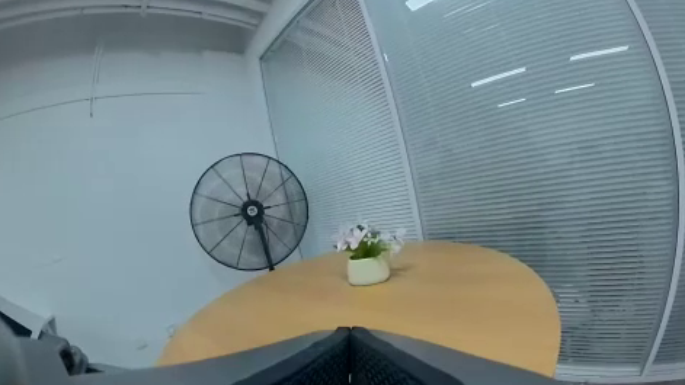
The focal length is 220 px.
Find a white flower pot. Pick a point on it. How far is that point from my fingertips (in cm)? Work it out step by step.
Where the fingertips would meet: at (336, 323), depth: about 10.7 cm
White flower pot: at (364, 272), depth: about 60.3 cm
Ahead = object depth - fingertip depth = 60.3 - 10.7 = 49.6 cm
Right of the fingertips: about 4.6 cm
Down from the fingertips: about 9.4 cm
Straight-line distance = sqrt(ahead^2 + right^2 + down^2) = sqrt(49.6^2 + 4.6^2 + 9.4^2) = 50.7 cm
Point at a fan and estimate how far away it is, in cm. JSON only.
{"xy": [247, 209], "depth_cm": 135.1}
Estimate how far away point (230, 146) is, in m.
1.534
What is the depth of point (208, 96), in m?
1.443
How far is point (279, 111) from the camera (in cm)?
151.6
